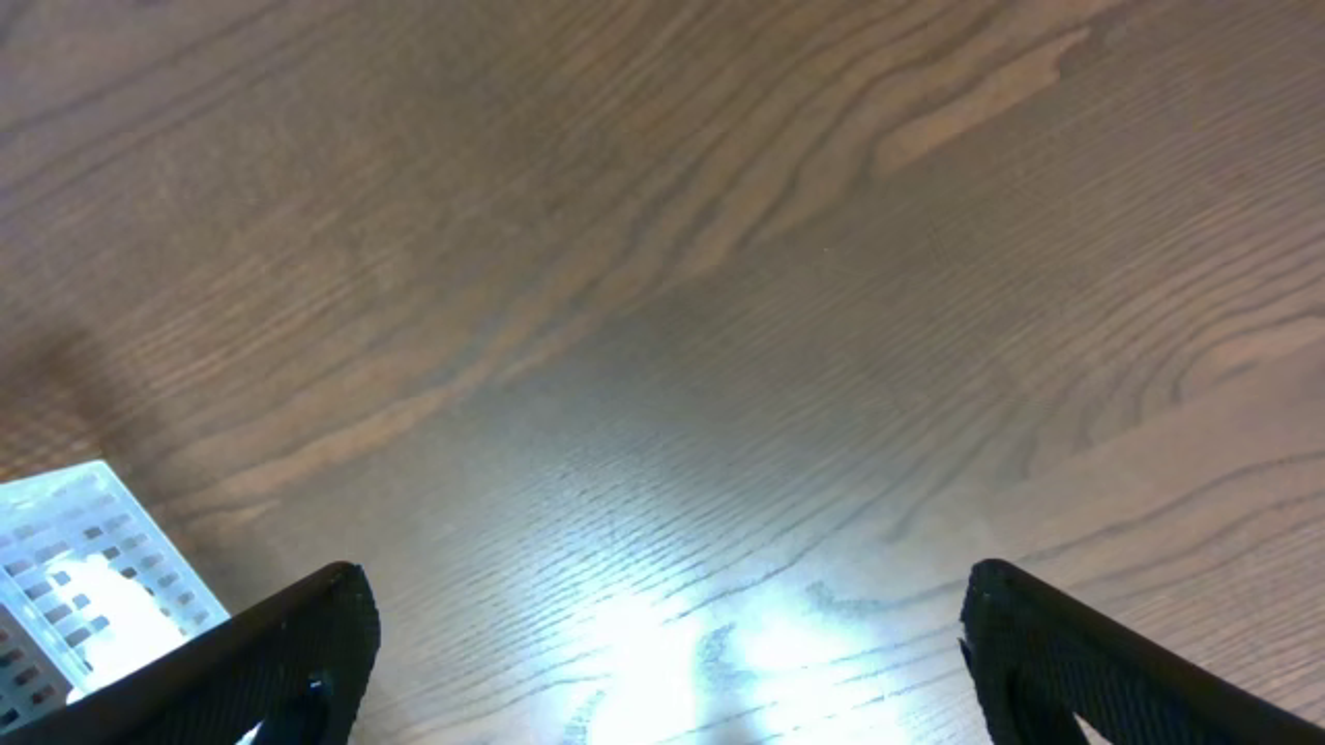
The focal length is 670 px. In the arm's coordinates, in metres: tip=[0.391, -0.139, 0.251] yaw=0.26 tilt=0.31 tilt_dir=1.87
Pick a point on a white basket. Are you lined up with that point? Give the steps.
White basket: pixel (90, 555)
Going straight down, the gripper lands at: (665, 376)
Error right in the image ≈ -0.285 m
Error up in the image ≈ -0.087 m
Image right, in the arm's axes = (cos(yaw), sin(yaw)) = (cos(0.26), sin(0.26)) = (0.966, 0.257)
Image up, in the arm's axes = (-sin(yaw), cos(yaw)) = (-0.257, 0.966)
Move = error right × image right + error up × image up = -0.285 × (0.966, 0.257) + (-0.087) × (-0.257, 0.966) = (-0.253, -0.157) m
Target = tip + move = (0.391, -0.139) + (-0.253, -0.157) = (0.138, -0.296) m
Length of the move = √((-0.253)² + (-0.157)²) = 0.298 m
Lined up (within 0.02 m)? 0.298 ≥ 0.02, so no
